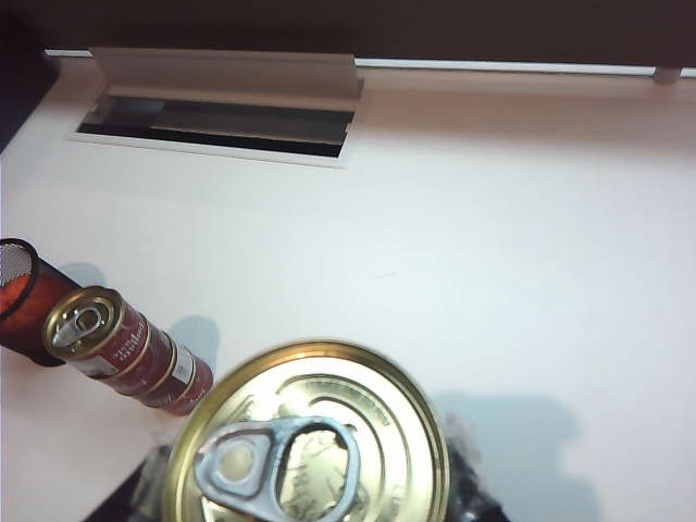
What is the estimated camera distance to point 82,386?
1.532 ft

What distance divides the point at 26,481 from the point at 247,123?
432mm

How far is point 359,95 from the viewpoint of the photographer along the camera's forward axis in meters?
0.59

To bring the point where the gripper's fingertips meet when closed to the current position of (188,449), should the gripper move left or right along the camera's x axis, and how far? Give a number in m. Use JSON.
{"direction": "left", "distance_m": 0.024}

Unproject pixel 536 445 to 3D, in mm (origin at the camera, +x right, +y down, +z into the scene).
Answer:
(136, 139, 371)

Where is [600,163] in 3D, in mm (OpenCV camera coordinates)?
(240, -93, 485)

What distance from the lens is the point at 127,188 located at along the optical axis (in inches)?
23.25

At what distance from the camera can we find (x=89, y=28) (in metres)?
0.68

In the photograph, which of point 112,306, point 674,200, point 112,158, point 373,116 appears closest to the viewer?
point 112,306

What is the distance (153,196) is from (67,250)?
0.11 metres

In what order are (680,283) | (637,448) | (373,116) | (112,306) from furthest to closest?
1. (373,116)
2. (680,283)
3. (637,448)
4. (112,306)

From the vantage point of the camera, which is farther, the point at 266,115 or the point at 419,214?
the point at 266,115

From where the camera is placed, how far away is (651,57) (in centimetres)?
48.8

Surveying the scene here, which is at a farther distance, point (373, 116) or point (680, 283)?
point (373, 116)

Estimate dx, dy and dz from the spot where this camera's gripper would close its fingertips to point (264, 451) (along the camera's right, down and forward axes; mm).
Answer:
(-8, 0, 0)

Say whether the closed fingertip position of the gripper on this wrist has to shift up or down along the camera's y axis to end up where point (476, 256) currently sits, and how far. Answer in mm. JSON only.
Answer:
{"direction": "up", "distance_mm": 40}

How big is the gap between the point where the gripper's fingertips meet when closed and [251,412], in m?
0.01

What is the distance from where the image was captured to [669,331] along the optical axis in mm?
394

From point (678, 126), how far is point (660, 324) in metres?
0.22

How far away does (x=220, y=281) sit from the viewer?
0.50m

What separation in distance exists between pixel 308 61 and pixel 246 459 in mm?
542

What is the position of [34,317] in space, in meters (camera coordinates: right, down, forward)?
(-0.273, 0.049, 0.423)

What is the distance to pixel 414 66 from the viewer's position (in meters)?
0.60

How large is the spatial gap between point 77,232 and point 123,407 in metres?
0.23

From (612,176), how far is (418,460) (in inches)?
18.20

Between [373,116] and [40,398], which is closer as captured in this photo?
[40,398]

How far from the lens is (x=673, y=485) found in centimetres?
34.2
